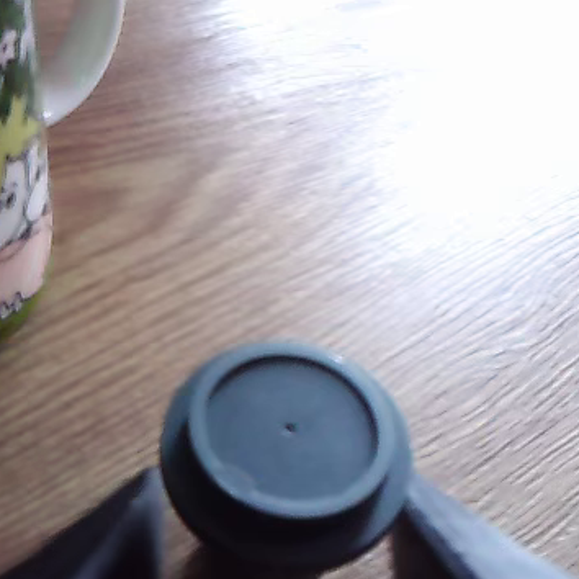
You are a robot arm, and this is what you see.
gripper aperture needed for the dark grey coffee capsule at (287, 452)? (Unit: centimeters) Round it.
3 centimeters.
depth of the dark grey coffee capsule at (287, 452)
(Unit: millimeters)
101 millimeters.
